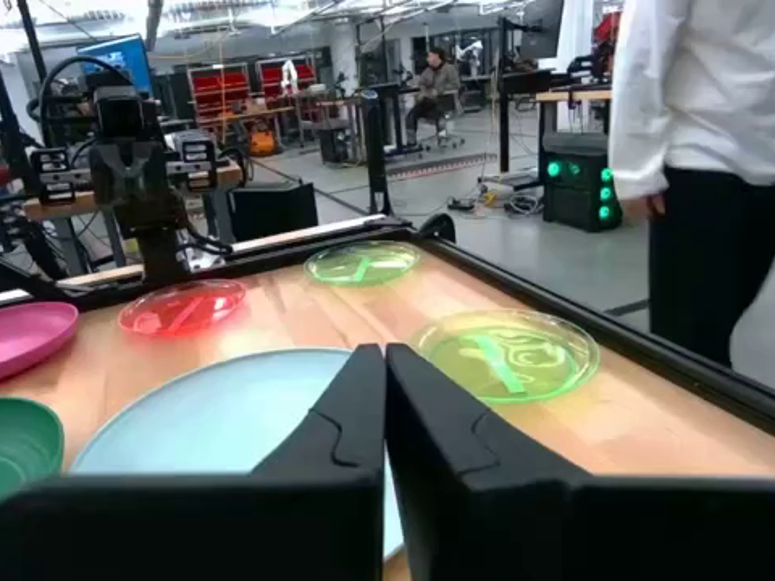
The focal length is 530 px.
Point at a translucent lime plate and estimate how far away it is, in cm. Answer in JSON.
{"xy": [367, 263], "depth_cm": 71.2}
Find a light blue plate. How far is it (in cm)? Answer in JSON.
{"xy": [205, 426], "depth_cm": 40.4}
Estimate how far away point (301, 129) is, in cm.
493.5
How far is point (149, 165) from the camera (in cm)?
52.2
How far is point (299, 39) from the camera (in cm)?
485.6
